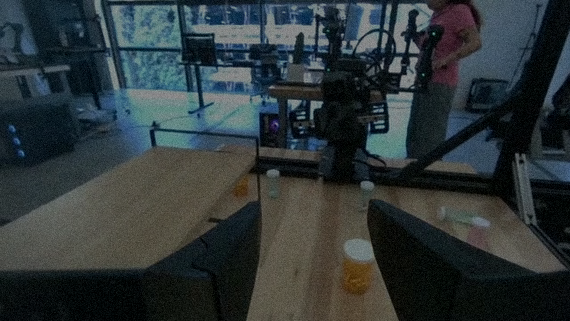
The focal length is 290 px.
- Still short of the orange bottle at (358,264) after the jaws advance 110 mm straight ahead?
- yes
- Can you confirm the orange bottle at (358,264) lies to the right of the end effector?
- yes
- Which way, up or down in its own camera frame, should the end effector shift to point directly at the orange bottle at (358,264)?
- It has to go down to point at the orange bottle at (358,264).
